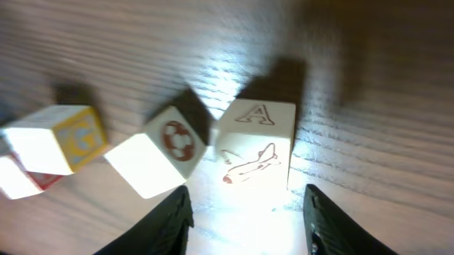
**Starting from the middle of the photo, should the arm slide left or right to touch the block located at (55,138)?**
left

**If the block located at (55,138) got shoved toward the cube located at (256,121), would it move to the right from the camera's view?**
yes

